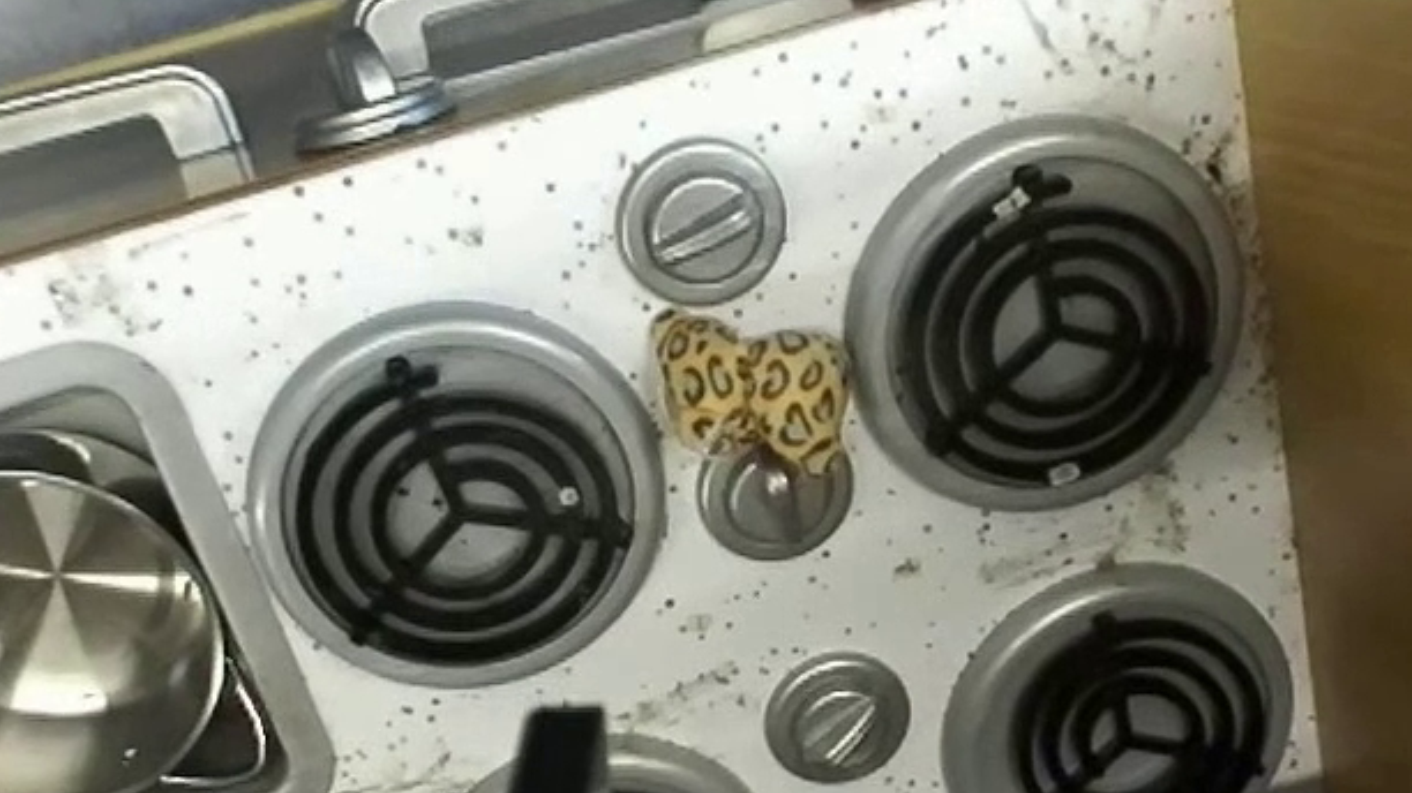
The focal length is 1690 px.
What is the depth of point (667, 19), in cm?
58.0
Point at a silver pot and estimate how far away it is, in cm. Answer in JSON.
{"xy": [10, 648], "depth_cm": 56.2}
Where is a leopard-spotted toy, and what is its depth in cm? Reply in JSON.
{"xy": [748, 383], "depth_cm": 53.4}
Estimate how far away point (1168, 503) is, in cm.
59.9
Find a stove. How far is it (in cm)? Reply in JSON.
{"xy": [730, 630], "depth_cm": 59.3}
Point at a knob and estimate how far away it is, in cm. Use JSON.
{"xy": [767, 517], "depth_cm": 57.1}
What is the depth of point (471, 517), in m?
0.550
